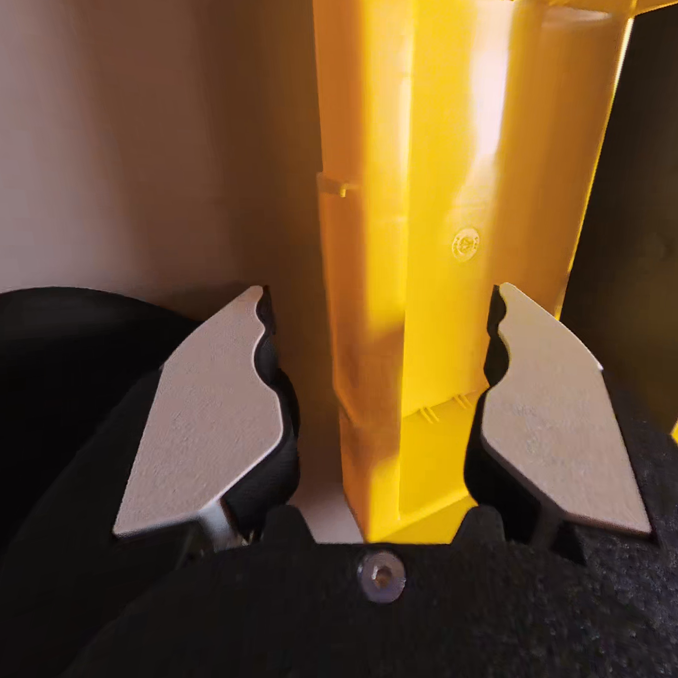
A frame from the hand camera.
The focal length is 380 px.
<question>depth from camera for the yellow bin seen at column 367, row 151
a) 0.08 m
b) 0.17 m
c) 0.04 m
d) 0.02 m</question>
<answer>a</answer>
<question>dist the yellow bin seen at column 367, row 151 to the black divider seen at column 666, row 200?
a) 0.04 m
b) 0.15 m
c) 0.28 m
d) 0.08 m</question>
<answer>b</answer>
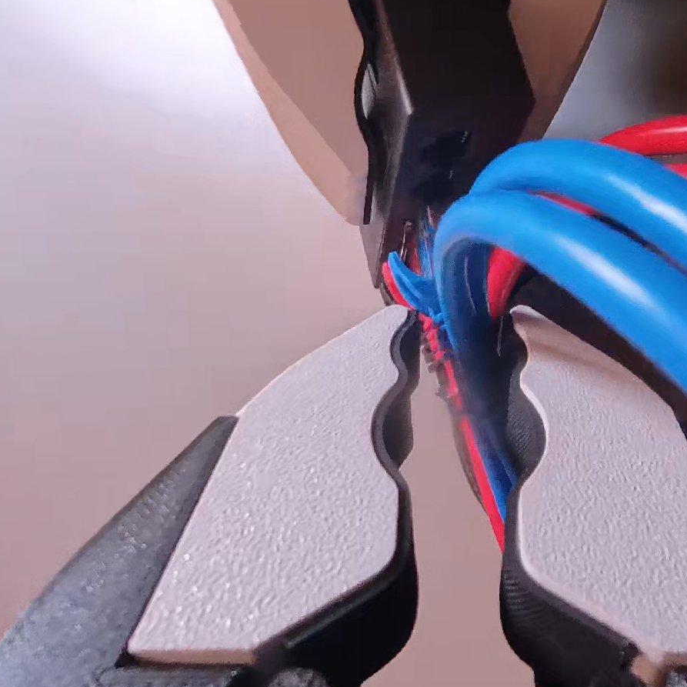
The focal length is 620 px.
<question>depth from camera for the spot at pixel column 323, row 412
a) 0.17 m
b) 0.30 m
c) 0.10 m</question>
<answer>c</answer>
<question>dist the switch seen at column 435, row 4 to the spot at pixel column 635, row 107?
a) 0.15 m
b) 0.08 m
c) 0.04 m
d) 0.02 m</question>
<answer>b</answer>
